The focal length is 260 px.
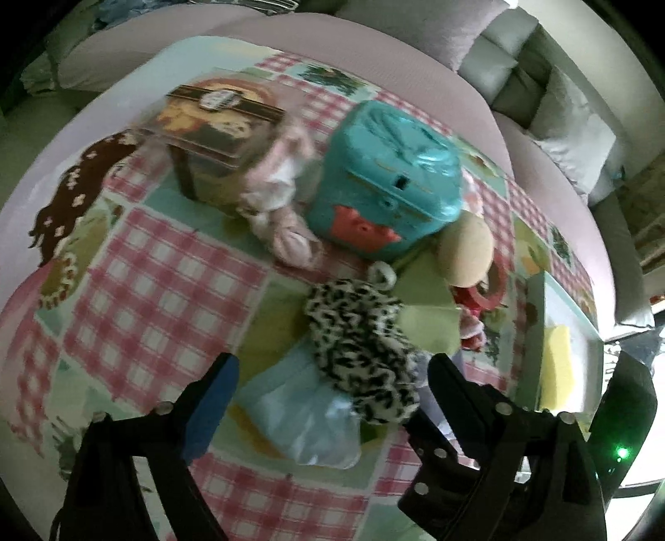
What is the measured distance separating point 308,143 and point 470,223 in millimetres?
107

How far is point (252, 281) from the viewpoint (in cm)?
16.0

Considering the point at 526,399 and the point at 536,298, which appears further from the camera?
the point at 536,298

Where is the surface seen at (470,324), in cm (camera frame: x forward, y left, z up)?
(16.8, -10.3, -2.8)

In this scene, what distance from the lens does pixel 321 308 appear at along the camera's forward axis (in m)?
0.145

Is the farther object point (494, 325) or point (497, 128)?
point (497, 128)

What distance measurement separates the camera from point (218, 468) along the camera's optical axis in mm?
115

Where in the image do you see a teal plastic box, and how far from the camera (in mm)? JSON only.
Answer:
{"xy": [387, 179], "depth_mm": 112}

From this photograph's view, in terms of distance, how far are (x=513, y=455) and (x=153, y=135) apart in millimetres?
226

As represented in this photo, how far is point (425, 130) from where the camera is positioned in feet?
0.429

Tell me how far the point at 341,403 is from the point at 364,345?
0.117ft

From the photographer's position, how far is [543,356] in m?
0.197

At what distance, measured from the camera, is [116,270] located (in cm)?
13.1

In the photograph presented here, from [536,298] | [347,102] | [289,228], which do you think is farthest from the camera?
[347,102]

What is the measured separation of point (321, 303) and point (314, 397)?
0.054 m

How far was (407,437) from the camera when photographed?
15.7cm

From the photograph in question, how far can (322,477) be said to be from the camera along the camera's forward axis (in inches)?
5.17

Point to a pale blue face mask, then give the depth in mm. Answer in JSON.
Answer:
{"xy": [304, 420], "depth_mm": 124}

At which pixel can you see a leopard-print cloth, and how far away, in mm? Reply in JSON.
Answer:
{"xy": [362, 333], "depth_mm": 135}

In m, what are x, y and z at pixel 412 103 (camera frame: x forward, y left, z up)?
(0.324, -0.133, 0.298)
